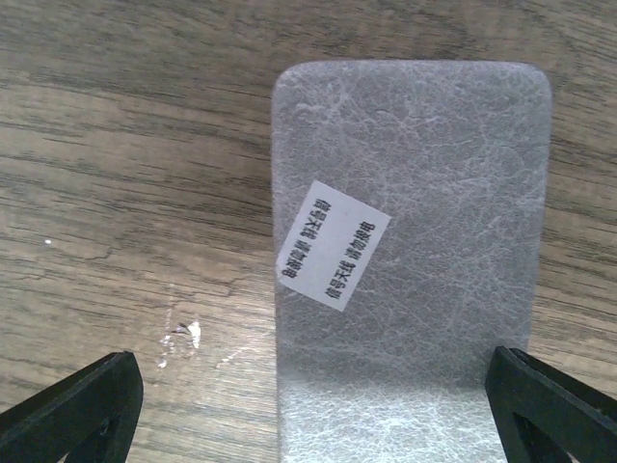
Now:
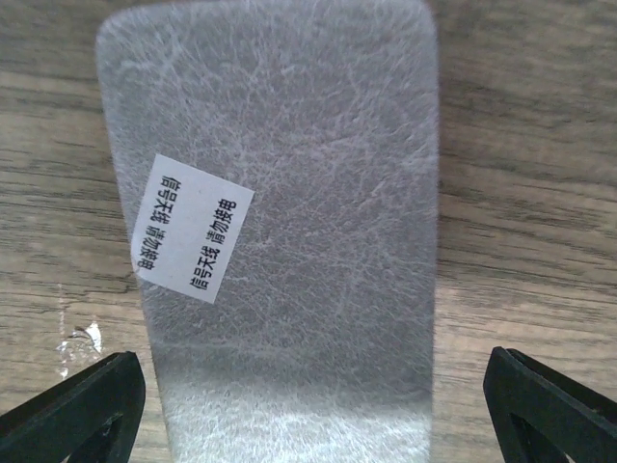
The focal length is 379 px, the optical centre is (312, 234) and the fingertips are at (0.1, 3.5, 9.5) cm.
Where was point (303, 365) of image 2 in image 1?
[412, 373]
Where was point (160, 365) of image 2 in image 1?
[286, 364]
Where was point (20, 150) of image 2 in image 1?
[160, 167]
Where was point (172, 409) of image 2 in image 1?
[289, 406]
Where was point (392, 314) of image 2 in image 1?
[495, 332]
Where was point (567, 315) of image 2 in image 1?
out of view
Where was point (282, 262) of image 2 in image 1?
[407, 279]
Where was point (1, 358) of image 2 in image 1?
[112, 345]
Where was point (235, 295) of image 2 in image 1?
[362, 305]
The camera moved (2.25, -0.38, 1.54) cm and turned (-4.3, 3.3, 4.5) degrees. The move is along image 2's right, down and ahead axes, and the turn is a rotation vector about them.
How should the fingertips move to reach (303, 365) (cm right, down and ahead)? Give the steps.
Match in image 1: (412, 373)
Lens distortion: small
With the camera's turn undone = (412, 373) rotated by (4.3, -3.3, -4.5) degrees = (396, 333)
Shift in x = 396 - 303 = 93 px
Pixels from centre = 396 - 312 = 84 px
Depth = (focal length × move right - pixels from centre × move ahead) / shift = (379 × 2.25 - 84 × 1.54) / 93 = (852.75 - 129.36) / 93 = 723.39 / 93 = 7.8 cm
Right of the camera = (x - centre x) × depth / focal length = (303 - 312) × 7.8 / 379 = -0.2 cm
Down from the camera = (y - centre y) × depth / focal length = (365 - 234) × 7.8 / 379 = 2.7 cm
From the fingertips = (right, down, depth) - fingertips = (-0.2, 2.7, 7.8) - (0.1, 3.5, 9.5) = (-0.3, -0.8, -1.7) cm
Between the fingers? maybe
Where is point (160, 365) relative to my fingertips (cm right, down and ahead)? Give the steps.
Match in image 1: (286, 364)
Lens distortion: small
With the camera's turn undone = (286, 364) rotated by (4.3, -3.3, -4.5) degrees = (274, 336)
Shift in x = 274 - 160 = 114 px
Pixels from centre = 274 - 312 = -38 px
Depth = (focal length × move right - pixels from centre × move ahead) / shift = (379 × 2.25 - (-38) × 1.54) / 114 = (852.75 - (-58.52)) / 114 = 911.27 / 114 = 8.0 cm
Right of the camera = (x - centre x) × depth / focal length = (160 - 312) × 8.0 / 379 = -3.2 cm
Down from the camera = (y - centre y) × depth / focal length = (365 - 234) × 8.0 / 379 = 2.8 cm
From the fingertips = (right, down, depth) - fingertips = (-3.2, 2.8, 8.0) - (0.1, 3.5, 9.5) = (-3.3, -0.7, -1.5) cm
Between the fingers? maybe
